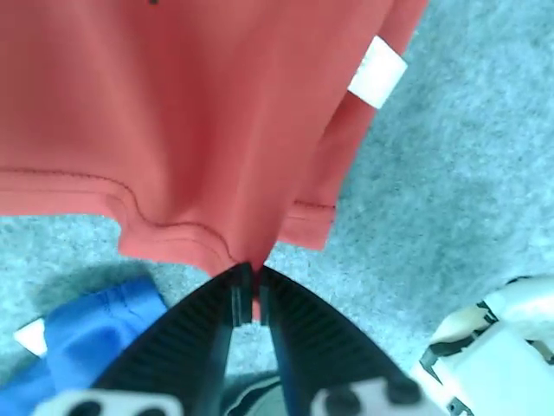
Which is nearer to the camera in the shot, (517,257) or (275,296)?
(275,296)

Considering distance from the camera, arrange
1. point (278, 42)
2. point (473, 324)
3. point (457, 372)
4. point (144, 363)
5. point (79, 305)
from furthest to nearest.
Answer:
point (473, 324), point (457, 372), point (79, 305), point (278, 42), point (144, 363)

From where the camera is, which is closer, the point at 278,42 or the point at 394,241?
the point at 278,42

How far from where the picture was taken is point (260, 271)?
131 mm

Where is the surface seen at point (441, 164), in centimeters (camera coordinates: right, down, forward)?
(6.6, -1.8, 15.5)

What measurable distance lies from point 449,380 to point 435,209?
0.098m

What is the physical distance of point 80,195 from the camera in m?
0.128

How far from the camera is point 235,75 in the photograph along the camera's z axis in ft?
0.377

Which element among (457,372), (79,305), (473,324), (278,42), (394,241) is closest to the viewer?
(278,42)

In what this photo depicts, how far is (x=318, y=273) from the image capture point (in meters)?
0.173

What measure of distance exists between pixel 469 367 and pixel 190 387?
0.164 m

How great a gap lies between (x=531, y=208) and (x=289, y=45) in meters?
0.131

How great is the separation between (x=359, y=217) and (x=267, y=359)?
0.087m

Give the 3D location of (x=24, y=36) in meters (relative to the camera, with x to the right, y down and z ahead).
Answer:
(-0.066, -0.045, 0.102)

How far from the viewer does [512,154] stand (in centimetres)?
15.8

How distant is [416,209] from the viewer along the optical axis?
16.3 cm

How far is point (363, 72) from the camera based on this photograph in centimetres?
12.8

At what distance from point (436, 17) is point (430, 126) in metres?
0.037

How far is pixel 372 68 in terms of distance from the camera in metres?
0.128

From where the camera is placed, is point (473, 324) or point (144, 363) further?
point (473, 324)

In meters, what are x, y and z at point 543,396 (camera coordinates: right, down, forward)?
(0.123, 0.085, 0.177)

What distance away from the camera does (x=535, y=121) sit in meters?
0.153

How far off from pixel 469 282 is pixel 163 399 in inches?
6.30
